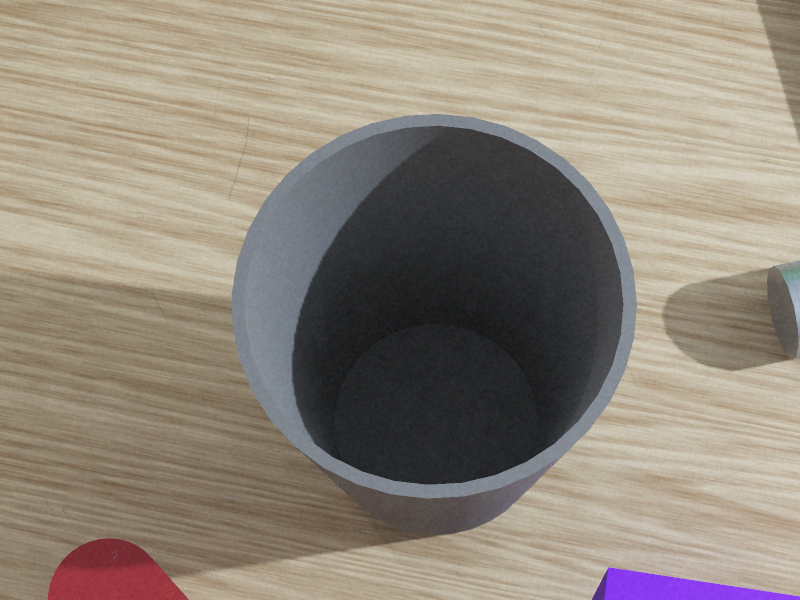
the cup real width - 9.0 cm.
